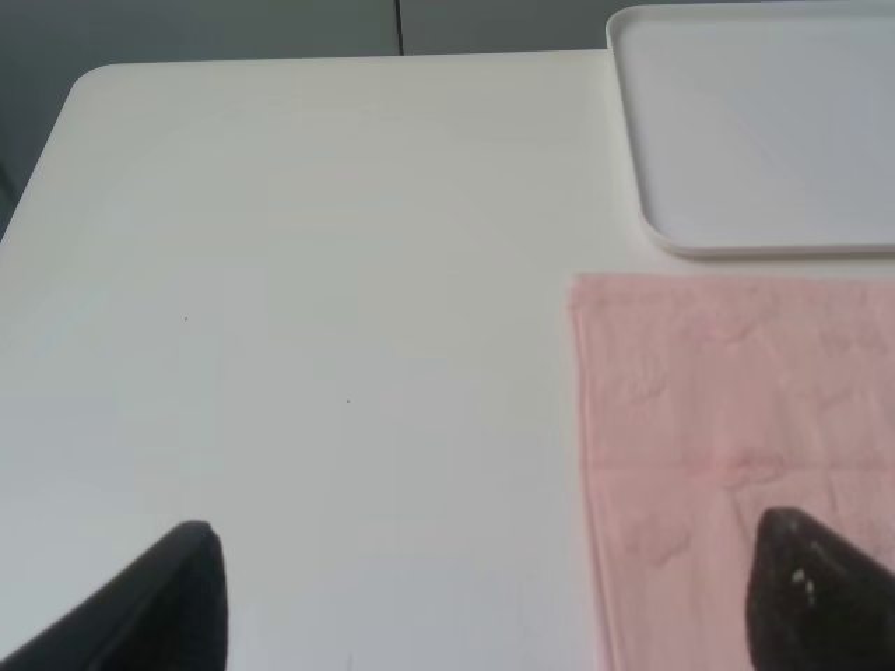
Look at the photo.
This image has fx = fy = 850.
How far should you strafe to line up with the pink towel located at column 729, row 449 in cm? Answer in a sentence.
Answer: With respect to the gripper tips, the lateral displacement of the pink towel located at column 729, row 449 is 13.1 cm to the right.
Guess how far the pink towel located at column 729, row 449 is from the lens. Give it in cm. Answer in a sentence.
Answer: The camera sees the pink towel located at column 729, row 449 at a depth of 41.5 cm.
